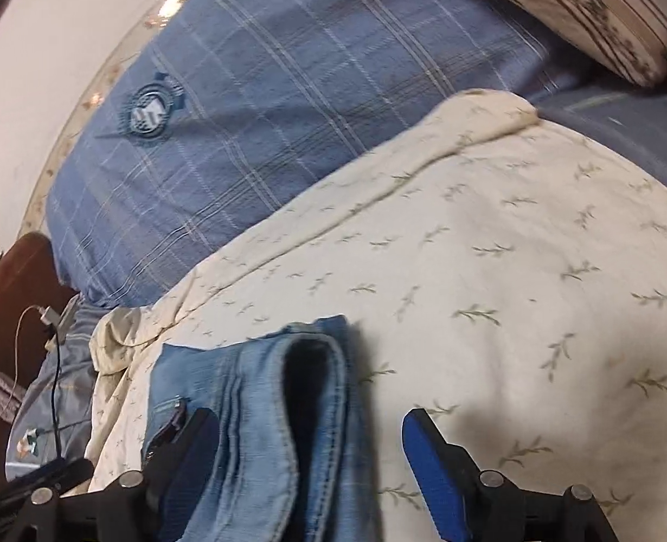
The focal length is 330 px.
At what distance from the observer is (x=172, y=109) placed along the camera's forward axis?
1.560 ft

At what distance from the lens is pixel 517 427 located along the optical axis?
127 mm

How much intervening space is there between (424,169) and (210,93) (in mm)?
368

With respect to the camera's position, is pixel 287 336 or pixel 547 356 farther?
pixel 287 336

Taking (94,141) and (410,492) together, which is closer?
(410,492)

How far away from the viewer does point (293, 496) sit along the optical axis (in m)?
0.142

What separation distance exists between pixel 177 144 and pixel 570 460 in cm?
62.2

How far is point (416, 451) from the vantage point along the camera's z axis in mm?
94

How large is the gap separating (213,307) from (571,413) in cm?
42.5

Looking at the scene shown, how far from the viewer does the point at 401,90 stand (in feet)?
1.319

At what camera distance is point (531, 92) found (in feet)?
1.162

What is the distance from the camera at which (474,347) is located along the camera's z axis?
0.163 m

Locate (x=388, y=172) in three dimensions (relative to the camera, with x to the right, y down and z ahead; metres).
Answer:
(0.061, -0.109, 0.354)

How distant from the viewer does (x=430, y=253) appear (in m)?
0.225

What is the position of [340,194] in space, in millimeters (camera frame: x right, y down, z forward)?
(10, -94, 402)

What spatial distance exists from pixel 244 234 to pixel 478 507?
517 millimetres

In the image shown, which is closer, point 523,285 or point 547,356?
point 547,356

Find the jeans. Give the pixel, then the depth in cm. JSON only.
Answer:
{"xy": [279, 456], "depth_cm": 15.6}
